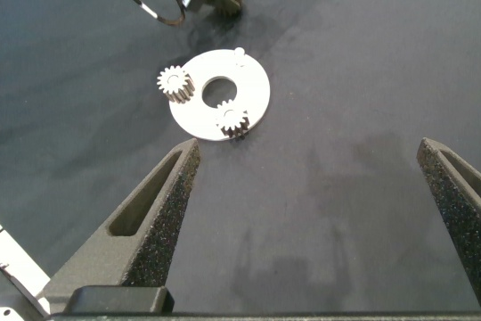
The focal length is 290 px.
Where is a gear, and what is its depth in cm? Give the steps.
Pixel: (175, 81)
Edges: (165, 95), (187, 73)
Size in the image = sqrt((187 - 165)^2 + (95 - 73)^2) = 31 px
Real size ≈ 4.1 cm
Distance = focal length * real size / size in the image = 290 * 4.1 / 31 = 38.4 cm
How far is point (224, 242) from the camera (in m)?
0.344
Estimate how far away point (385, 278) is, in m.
0.325
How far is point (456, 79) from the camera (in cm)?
39.9
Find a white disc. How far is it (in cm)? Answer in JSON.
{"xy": [223, 63], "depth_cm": 41.3}
